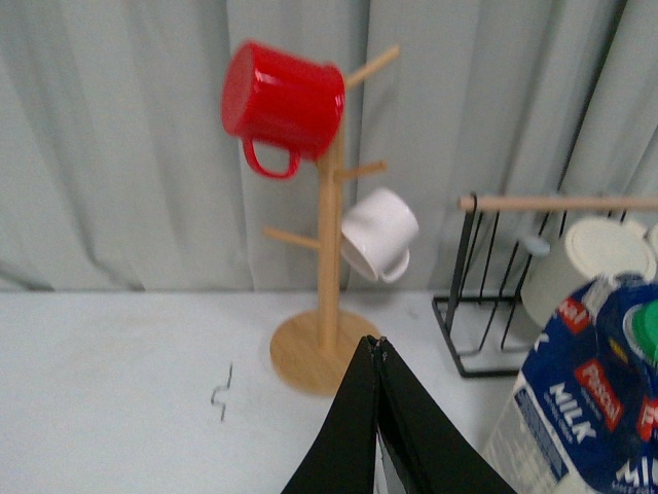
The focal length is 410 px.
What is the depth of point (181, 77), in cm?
37.3
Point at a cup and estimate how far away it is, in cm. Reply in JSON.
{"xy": [282, 100], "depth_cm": 26.5}
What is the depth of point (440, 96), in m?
0.385
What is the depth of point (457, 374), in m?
0.436
